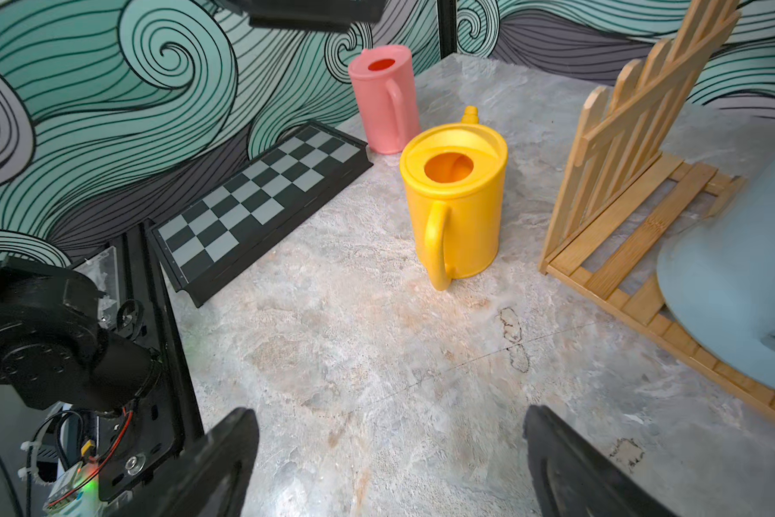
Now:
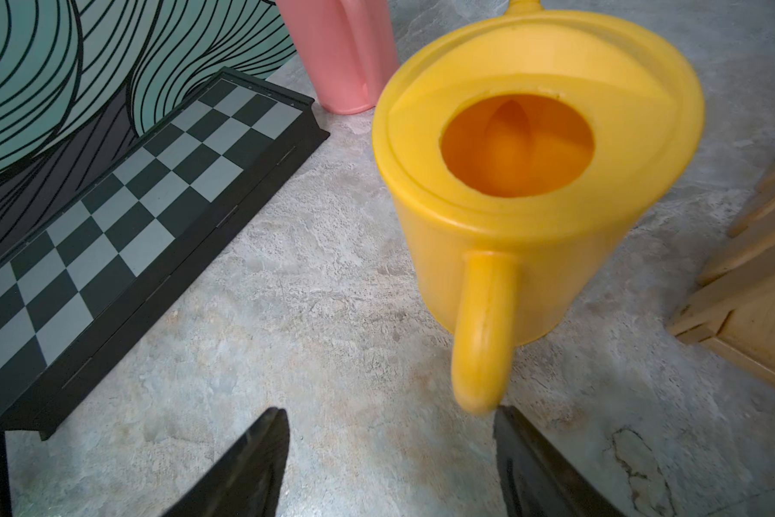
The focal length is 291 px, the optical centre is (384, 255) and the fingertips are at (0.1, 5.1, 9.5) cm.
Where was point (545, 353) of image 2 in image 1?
[477, 277]
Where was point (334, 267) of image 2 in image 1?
[370, 234]
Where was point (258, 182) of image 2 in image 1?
[330, 186]
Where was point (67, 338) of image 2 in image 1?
[224, 250]
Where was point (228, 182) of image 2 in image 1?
[315, 183]
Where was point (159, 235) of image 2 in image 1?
[275, 206]
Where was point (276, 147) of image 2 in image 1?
[343, 167]
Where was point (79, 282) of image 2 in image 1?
[228, 226]
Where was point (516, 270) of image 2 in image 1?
[447, 208]
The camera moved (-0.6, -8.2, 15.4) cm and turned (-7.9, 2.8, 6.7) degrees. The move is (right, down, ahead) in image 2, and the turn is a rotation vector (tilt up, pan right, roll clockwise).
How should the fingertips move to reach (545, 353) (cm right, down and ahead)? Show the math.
Match in image 1: (477, 277)
Lens distortion: small
Without the rotation = (477, 277) rotated by (7.9, -2.8, -6.7) degrees = (461, 227)
Shift in y = 227 - 353 = -126 px
Pixels from centre = 227 - 255 = -28 px
Depth = (focal length * move down - pixels from centre * move ahead) / shift = (291 * (-8.2) - (-28) * 15.4) / (-126) = (-2386.2 - (-431.2)) / (-126) = -1955 / (-126) = 15.5 cm
Right of the camera: about 8.5 cm
Down from the camera: about 4.9 cm
From the fingertips = (right, down, depth) - fingertips = (8.5, 4.9, 15.5) - (0.1, 5.1, 9.5) = (8.4, -0.2, 6.0) cm
Between the fingers? no
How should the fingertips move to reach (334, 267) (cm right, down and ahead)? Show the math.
Match in image 1: (370, 234)
Lens distortion: small
Without the rotation = (370, 234) rotated by (7.9, -2.8, -6.7) degrees = (351, 196)
Shift in y = 196 - 267 = -71 px
Pixels from centre = 196 - 255 = -59 px
Depth = (focal length * move down - pixels from centre * move ahead) / shift = (291 * (-8.2) - (-59) * 15.4) / (-71) = (-2386.2 - (-908.6)) / (-71) = -1477.6 / (-71) = 20.8 cm
Right of the camera = (x - centre x) * depth / focal length = (334 - 384) * 20.8 / 291 = -3.6 cm
Down from the camera = (y - centre y) * depth / focal length = (267 - 255) * 20.8 / 291 = 0.9 cm
From the fingertips = (right, down, depth) - fingertips = (-3.6, 0.9, 20.8) - (0.1, 5.1, 9.5) = (-3.7, -4.2, 11.3) cm
Between the fingers? no
